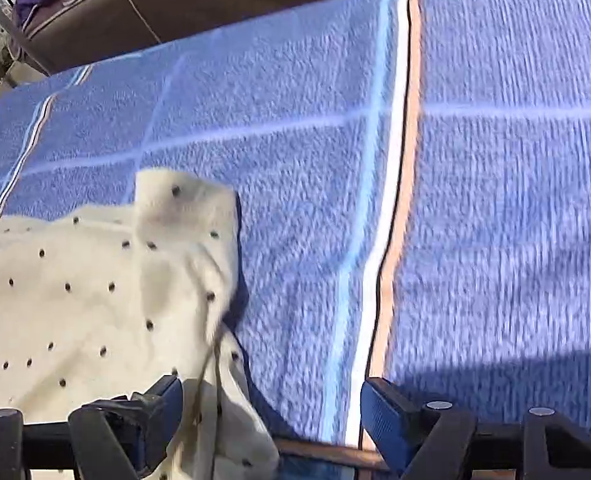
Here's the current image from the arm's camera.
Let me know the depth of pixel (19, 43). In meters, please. 0.77 m
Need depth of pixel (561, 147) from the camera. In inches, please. 7 in
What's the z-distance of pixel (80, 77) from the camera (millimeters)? 384 mm
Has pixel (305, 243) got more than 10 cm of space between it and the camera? Yep
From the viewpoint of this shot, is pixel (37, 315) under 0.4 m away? Yep
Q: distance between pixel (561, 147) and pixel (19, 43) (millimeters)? 965 mm
